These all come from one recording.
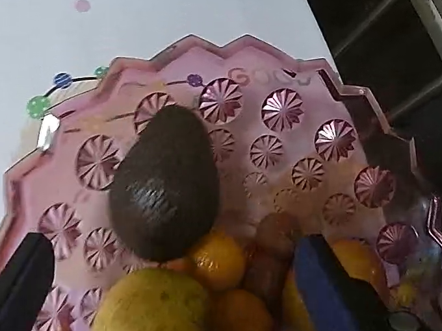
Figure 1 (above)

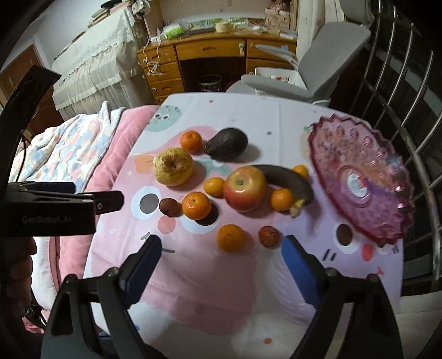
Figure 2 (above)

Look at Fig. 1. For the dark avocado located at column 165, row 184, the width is 55 mm.
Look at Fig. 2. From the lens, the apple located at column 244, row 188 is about 229 mm away.
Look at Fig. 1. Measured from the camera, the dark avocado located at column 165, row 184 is 185 mm away.
